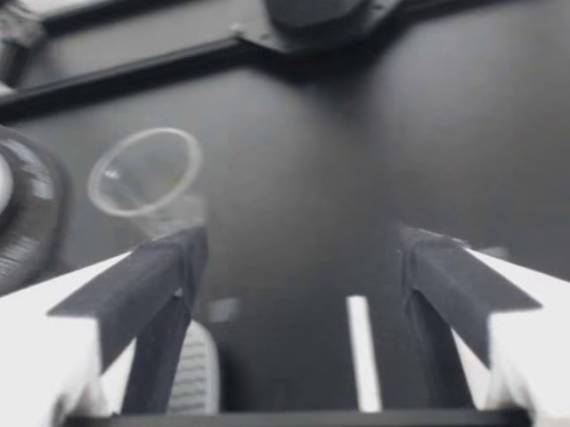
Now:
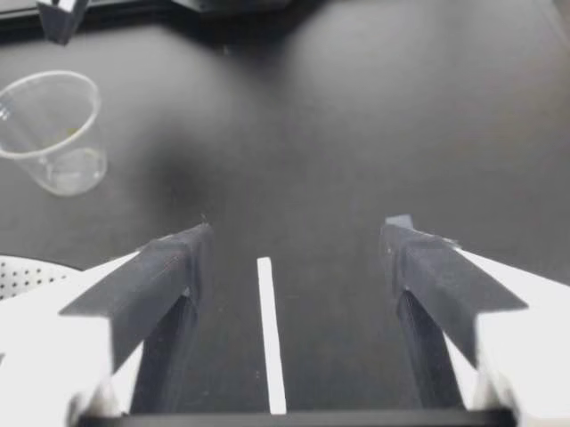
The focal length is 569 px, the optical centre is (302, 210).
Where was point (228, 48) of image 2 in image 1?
[313, 85]
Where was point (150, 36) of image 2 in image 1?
[239, 78]
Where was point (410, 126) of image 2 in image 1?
[502, 151]
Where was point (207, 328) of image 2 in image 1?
[313, 370]
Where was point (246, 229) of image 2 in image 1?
[343, 268]
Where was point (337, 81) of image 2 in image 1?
[423, 109]
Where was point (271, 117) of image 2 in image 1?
[360, 152]
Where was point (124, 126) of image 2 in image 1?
[221, 172]
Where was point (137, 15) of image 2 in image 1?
[225, 60]
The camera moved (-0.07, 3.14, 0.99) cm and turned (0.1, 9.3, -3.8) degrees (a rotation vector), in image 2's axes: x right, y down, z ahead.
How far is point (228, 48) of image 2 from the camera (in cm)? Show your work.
In image 1: (313, 85)
Lens distortion: small
Corrected for the turn = (313, 85) rotated by (-0.1, -9.3, 3.8) degrees = (229, 83)
Parallax in y = 83 - 48 = 35 px
Pixels from centre = 83 - 210 = -127 px
Depth = (focal length * move down - pixels from centre * move ahead) / parallax = (569 * 3.14 - (-127) * 0.99) / 35 = (1786.66 - (-125.73)) / 35 = 1912.39 / 35 = 54.6 cm
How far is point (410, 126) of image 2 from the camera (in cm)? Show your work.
In image 1: (502, 151)
Lens distortion: small
Corrected for the turn = (502, 151) rotated by (-0.1, -9.3, 3.8) degrees = (406, 164)
Parallax in y = 164 - 126 = 38 px
Pixels from centre = 164 - 210 = -46 px
Depth = (focal length * move down - pixels from centre * move ahead) / parallax = (569 * 3.14 - (-46) * 0.99) / 38 = (1786.66 - (-45.54)) / 38 = 1832.2 / 38 = 48.2 cm
